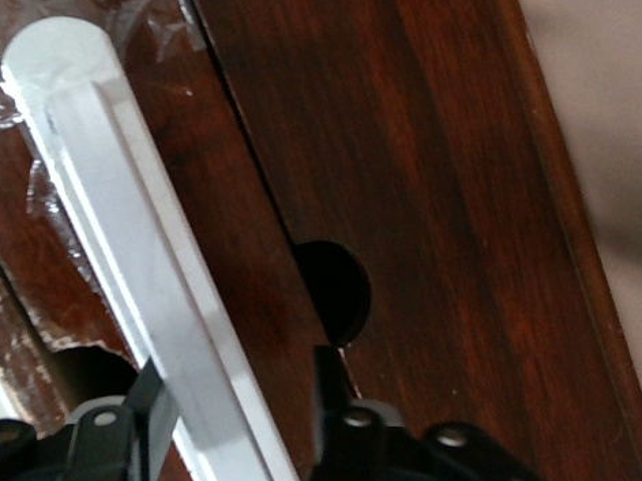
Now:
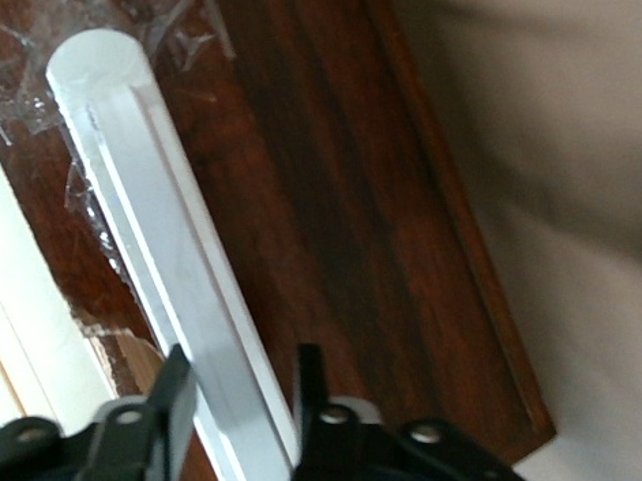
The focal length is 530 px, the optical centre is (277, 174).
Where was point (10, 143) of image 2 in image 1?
moved
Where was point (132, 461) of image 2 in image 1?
on the gripper
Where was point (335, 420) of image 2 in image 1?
on the gripper
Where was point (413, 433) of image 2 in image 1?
on the gripper
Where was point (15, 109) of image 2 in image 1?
moved
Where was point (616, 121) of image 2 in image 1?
out of view
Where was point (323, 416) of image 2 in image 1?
on the gripper
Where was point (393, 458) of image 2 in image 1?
on the gripper
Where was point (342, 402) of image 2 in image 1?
on the gripper
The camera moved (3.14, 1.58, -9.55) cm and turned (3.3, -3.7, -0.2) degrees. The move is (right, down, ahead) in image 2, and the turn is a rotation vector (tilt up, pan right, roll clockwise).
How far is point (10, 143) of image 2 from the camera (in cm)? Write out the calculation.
In image 1: it moved, so can't triangulate
Depth ≈ 16.5 cm
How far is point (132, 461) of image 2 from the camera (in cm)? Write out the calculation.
In image 1: it moves with the camera, so can't triangulate
Depth ≈ 9.3 cm
